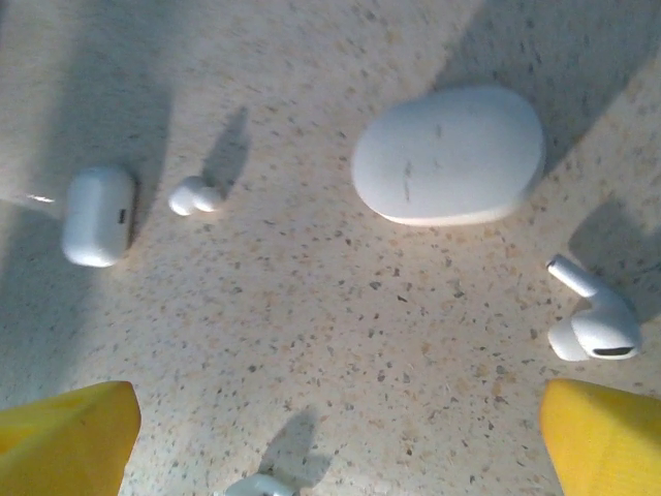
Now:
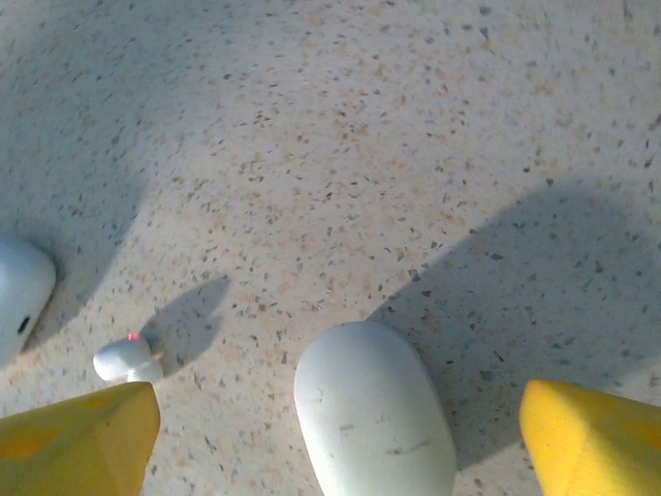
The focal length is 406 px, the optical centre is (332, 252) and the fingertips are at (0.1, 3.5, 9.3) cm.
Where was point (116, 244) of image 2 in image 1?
[165, 137]
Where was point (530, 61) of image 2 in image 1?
out of view
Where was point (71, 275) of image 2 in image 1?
[144, 177]
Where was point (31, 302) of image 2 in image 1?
[122, 197]
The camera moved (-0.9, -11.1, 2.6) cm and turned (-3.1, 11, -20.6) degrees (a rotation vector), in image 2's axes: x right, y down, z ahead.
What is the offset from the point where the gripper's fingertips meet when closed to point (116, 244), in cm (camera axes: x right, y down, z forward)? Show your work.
Match in image 1: (165, 137)
Lens distortion: small
Corrected for the turn = (165, 137) rotated by (3.1, -11, 20.6) degrees = (126, 28)
Shift in y = 28 - 244 = -216 px
Pixels from centre = 28 - 252 = -224 px
Depth = (focal length * move down - pixels from centre * move ahead) / shift = (406 * (-11.1) - (-224) * 2.6) / (-216) = (-4506.6 - (-582.4)) / (-216) = -3924.2 / (-216) = 18.2 cm
Right of the camera = (x - centre x) * depth / focal length = (116 - 332) * 18.2 / 406 = -9.7 cm
Down from the camera = (y - centre y) * depth / focal length = (244 - 252) * 18.2 / 406 = -0.4 cm
From the fingertips = (right, down, depth) - fingertips = (-9.7, -0.4, 18.2) - (0.1, 3.5, 9.3) = (-9.8, -3.9, 8.9) cm
Is that point where the fingertips would close? no
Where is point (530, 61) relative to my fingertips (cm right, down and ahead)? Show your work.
Match in image 1: out of view, so can't triangulate
Estimated depth: about 14.6 cm
Right of the camera: about 7.2 cm
Down from the camera: about -7.0 cm
From the fingertips = (right, down, depth) - fingertips = (7.2, -7.0, 14.6) - (0.1, 3.5, 9.3) = (7.1, -10.5, 5.3) cm
Is that point where the fingertips would close? no
